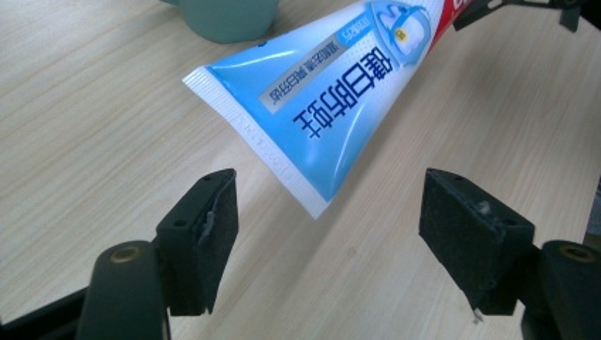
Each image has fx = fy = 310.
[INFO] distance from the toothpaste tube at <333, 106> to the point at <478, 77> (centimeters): 23.8
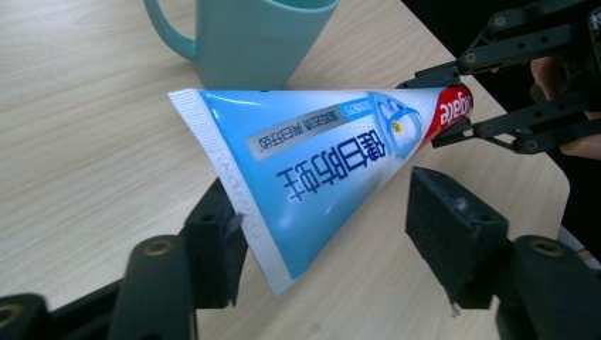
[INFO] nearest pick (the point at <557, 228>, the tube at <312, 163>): tube at <312, 163>
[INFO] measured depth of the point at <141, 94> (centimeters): 21.7
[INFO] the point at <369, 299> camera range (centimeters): 21.9
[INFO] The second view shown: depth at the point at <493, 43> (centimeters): 16.6
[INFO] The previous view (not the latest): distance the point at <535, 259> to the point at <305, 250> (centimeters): 13.5
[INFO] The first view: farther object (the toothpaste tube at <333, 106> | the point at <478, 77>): point at <478, 77>
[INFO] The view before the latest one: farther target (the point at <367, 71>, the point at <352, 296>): point at <352, 296>
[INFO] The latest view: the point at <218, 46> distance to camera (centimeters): 19.3
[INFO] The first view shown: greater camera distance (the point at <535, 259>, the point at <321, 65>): point at <321, 65>
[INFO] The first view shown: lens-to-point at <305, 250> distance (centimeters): 18.9
